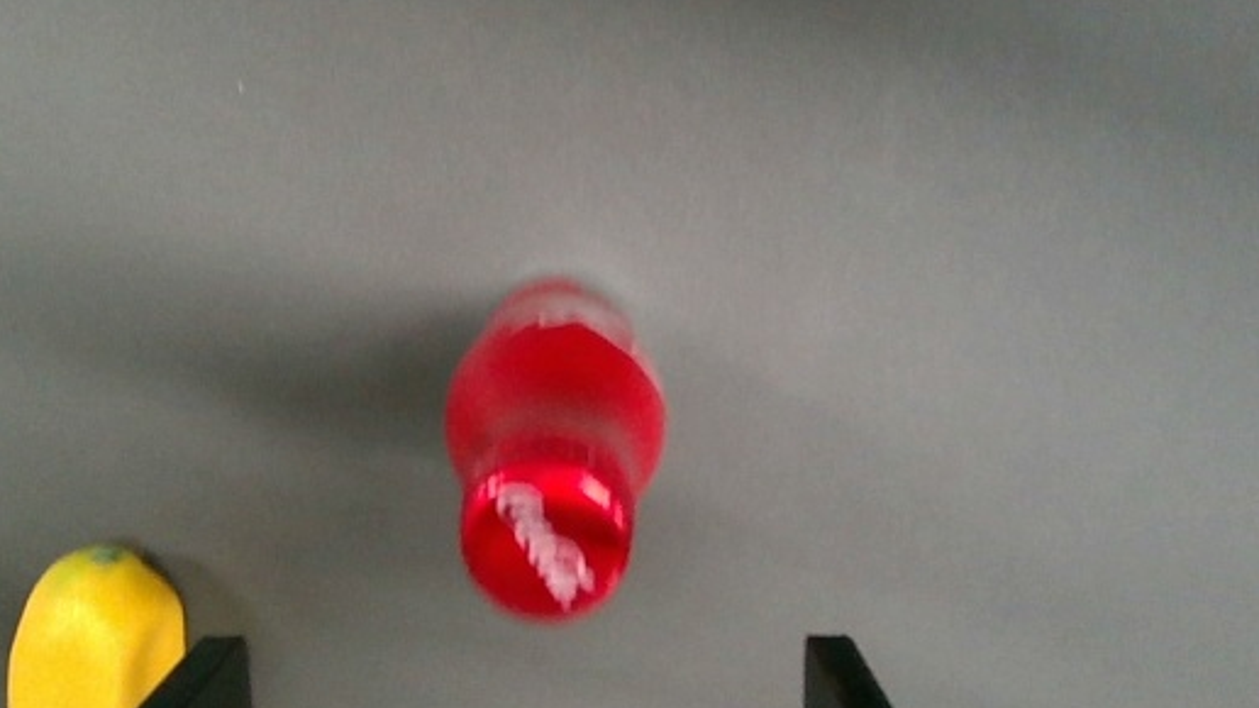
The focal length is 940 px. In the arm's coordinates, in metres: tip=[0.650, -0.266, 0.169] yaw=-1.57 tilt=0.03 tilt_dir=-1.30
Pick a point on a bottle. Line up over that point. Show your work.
Bottle: at (552, 452)
Where the gripper would land: (533, 429)
Offset right in the picture ≈ 0.007 m
Offset up in the picture ≈ 0.036 m, after correcting for the viewing angle (in raw pixels, the point is below the landing spot)
Picture right, in the arm's axes = (cos(yaw), sin(yaw)) = (cos(-1.57), sin(-1.57)) = (0.001, -1.000)
Picture up, in the arm's axes = (-sin(yaw), cos(yaw)) = (1.000, 0.001)
Move = offset right × picture right + offset up × picture up = 0.007 × (0.001, -1.000) + 0.036 × (1.000, 0.001) = (0.036, -0.007) m
Goal = tip + move = (0.650, -0.266) + (0.036, -0.007) = (0.686, -0.273) m
Length of the move = √(0.036² + (-0.007)²) = 0.037 m
Lined up already (within 0.02 m)? 0.037 ≥ 0.02, so no
